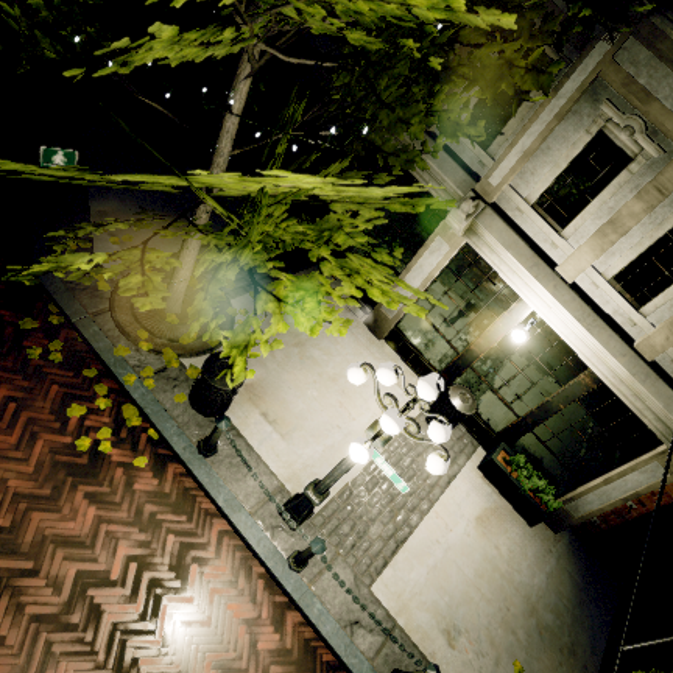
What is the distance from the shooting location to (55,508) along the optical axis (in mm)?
6436

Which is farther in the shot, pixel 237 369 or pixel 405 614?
pixel 405 614

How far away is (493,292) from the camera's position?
8203mm

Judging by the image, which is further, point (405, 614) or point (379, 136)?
point (405, 614)

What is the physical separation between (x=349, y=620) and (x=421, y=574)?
1369mm

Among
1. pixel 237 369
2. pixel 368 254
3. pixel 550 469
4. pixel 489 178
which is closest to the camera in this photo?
pixel 237 369

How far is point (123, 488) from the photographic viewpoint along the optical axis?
270 inches

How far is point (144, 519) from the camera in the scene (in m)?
6.73

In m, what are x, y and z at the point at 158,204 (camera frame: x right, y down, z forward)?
(-3.26, -2.48, 9.75)

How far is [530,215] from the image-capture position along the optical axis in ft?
23.7

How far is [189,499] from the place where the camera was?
279 inches

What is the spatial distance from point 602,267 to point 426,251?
2.92 meters

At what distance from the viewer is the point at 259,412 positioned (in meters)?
8.09

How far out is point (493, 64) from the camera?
10.2 feet

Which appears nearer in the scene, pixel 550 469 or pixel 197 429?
pixel 197 429

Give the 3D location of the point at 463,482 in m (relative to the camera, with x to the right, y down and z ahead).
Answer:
(2.34, 2.64, 8.95)

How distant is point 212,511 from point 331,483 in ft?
5.94

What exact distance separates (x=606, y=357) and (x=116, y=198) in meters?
8.72

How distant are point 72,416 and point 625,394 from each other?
7.83 meters

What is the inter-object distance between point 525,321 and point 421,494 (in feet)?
11.2

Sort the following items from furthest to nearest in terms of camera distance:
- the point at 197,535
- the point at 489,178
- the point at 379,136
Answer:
the point at 489,178
the point at 197,535
the point at 379,136

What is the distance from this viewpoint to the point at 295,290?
4.40 m

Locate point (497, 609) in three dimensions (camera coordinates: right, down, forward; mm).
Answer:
(2577, 4314, 7769)
